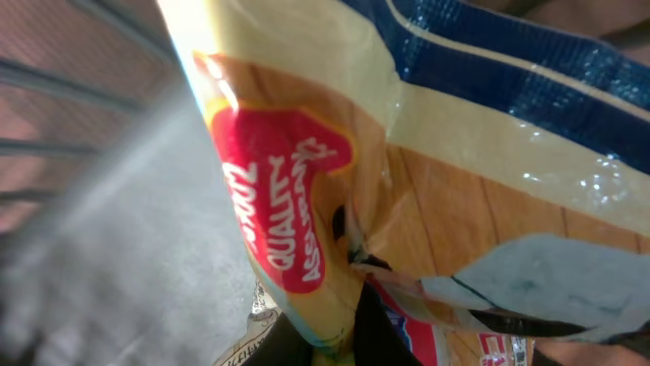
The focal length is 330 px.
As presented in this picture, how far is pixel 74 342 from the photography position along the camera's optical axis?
0.23 meters

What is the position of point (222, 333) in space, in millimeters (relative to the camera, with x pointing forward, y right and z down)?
(232, -74, 106)

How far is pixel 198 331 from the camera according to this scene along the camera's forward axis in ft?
0.76

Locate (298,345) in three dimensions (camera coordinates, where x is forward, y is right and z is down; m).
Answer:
(0.066, -0.006, 0.032)

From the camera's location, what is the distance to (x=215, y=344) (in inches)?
9.19

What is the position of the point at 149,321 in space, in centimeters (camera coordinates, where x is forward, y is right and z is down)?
(22.9, -12.4, 9.7)

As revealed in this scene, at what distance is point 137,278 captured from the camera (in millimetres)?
224

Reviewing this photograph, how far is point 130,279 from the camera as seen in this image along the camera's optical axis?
0.733 ft

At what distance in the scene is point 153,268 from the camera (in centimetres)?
22.3

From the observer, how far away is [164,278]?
8.83 inches

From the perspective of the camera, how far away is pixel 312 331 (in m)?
0.07

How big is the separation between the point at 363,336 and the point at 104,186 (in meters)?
0.21

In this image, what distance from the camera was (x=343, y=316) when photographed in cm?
7.1
